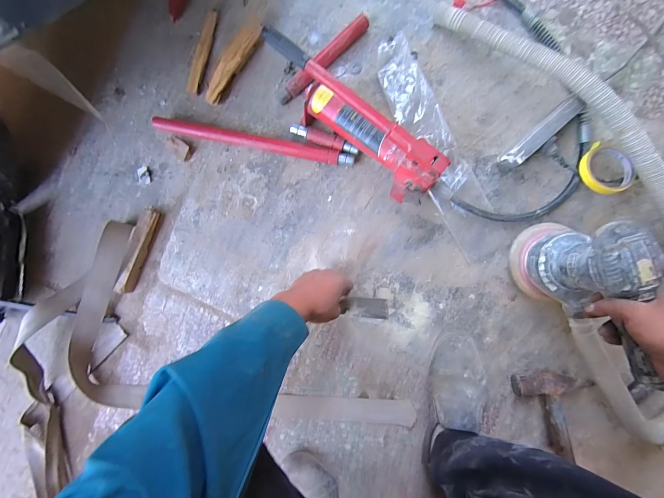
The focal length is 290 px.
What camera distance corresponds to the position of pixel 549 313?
22.04 inches

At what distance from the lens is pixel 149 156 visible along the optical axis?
2.197 ft

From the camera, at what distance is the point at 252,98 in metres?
0.641

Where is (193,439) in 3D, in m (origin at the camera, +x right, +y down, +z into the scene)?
(-0.120, 0.164, 0.250)

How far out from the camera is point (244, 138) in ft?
2.025

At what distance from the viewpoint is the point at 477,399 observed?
1.718 ft

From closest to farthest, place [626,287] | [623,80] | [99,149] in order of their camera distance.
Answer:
[626,287] → [623,80] → [99,149]

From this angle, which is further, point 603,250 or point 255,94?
point 255,94

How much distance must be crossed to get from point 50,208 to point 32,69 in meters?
0.452

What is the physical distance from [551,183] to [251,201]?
615 mm

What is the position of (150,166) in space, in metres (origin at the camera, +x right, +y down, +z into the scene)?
(-0.418, -0.190, 0.667)

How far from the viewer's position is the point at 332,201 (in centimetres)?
61.4

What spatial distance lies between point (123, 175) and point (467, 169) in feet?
2.520

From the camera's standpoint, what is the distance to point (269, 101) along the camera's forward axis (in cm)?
63.7

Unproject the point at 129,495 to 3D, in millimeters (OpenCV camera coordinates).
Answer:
(-136, 165, 195)

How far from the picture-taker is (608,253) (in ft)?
1.259

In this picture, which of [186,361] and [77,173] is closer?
[186,361]

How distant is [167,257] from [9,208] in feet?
1.191

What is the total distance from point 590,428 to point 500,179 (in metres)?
0.502

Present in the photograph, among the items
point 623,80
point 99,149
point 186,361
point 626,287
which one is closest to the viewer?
point 186,361

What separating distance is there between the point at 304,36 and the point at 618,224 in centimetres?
66.6

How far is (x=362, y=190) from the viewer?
1.997 ft
